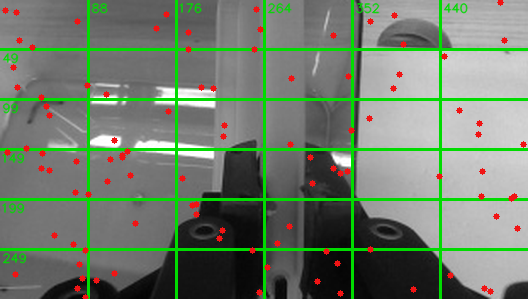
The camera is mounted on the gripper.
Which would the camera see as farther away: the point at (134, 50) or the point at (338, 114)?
the point at (134, 50)
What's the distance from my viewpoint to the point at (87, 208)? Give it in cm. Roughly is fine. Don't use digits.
twenty-three centimetres
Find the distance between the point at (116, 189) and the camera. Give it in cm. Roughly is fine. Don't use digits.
twenty-three centimetres
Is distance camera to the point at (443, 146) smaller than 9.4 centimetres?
no
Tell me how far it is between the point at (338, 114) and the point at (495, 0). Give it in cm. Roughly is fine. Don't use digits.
sixteen centimetres
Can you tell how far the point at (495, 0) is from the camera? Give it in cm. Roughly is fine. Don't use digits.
twenty-eight centimetres
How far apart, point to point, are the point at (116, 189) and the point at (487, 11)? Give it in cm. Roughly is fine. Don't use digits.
twenty-nine centimetres
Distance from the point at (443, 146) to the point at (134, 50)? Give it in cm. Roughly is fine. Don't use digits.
twenty-one centimetres
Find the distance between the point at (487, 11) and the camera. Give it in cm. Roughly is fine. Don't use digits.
twenty-seven centimetres
